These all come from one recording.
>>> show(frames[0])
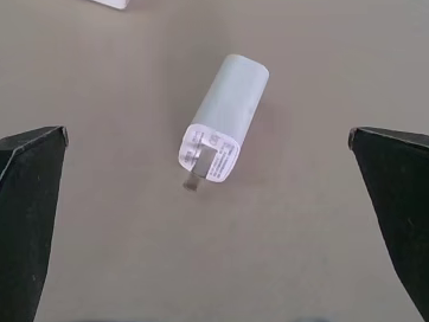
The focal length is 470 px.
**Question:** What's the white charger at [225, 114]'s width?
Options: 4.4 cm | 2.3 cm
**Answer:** 2.3 cm

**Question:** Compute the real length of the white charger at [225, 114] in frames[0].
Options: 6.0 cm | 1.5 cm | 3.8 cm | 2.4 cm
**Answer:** 6.0 cm

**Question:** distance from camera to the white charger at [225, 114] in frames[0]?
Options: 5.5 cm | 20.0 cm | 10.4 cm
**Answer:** 20.0 cm

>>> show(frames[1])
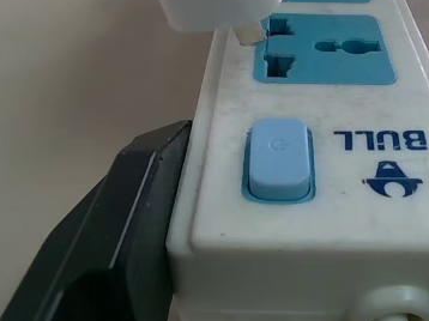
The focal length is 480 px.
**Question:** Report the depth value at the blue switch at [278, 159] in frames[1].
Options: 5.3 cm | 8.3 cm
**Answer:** 8.3 cm

